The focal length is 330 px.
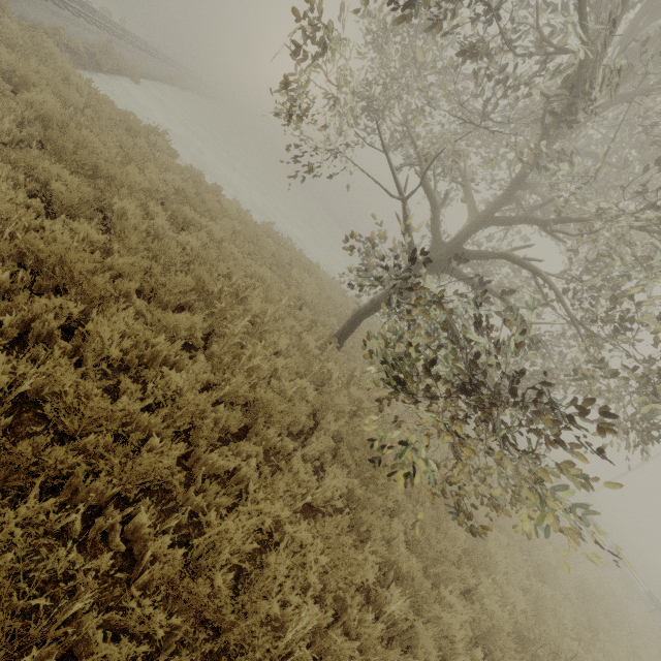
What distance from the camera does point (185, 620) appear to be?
8.58 feet

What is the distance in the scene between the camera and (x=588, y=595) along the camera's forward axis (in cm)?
987

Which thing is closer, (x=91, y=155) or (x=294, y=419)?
(x=294, y=419)

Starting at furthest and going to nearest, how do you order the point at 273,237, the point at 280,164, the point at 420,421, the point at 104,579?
the point at 280,164
the point at 273,237
the point at 420,421
the point at 104,579

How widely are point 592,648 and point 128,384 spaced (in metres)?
11.4

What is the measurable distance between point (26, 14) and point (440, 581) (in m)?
18.6

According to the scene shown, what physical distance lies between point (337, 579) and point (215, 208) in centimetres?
960

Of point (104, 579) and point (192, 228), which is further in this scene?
point (192, 228)

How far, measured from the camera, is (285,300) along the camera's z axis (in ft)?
28.7

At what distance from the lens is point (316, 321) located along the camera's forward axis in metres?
10.5

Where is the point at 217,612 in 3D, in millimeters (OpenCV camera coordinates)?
(-916, 2287, 2676)

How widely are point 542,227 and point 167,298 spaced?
7733mm

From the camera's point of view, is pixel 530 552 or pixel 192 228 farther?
pixel 530 552

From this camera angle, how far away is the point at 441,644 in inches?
178

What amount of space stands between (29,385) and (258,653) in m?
3.15

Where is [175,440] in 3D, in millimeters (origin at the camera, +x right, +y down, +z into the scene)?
(-1901, 1346, 4043)

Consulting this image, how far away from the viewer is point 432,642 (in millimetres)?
4164

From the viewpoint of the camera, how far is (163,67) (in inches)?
1067

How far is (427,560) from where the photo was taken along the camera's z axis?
17.7 ft

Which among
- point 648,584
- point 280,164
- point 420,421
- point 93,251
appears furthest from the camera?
point 280,164

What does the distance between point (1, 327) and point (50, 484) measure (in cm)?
193
